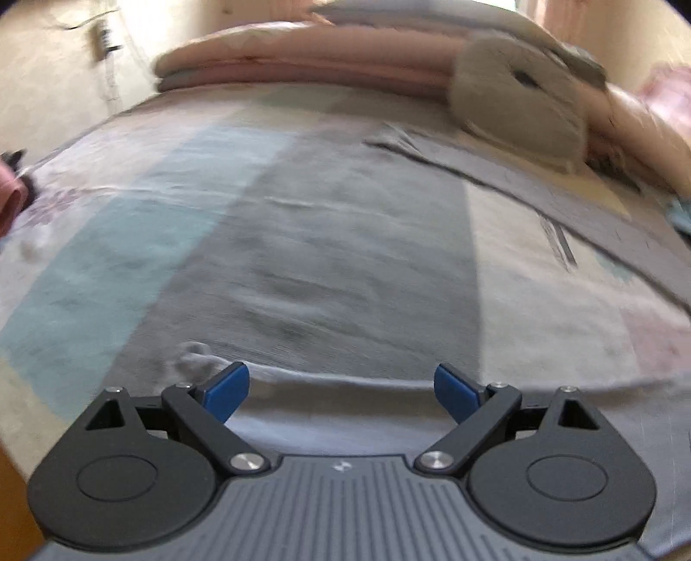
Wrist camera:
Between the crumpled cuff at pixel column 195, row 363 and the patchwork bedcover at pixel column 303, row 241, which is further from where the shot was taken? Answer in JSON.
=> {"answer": "patchwork bedcover"}
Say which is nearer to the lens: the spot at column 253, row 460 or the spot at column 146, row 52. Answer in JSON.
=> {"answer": "spot at column 253, row 460"}
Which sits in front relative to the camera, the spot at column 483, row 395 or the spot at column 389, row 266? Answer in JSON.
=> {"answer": "spot at column 483, row 395"}
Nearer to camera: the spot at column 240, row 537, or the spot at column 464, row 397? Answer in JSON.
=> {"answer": "spot at column 240, row 537"}
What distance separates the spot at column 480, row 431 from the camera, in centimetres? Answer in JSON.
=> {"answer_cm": 7.2}
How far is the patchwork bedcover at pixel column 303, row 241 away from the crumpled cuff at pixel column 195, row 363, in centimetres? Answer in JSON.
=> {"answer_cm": 13.3}
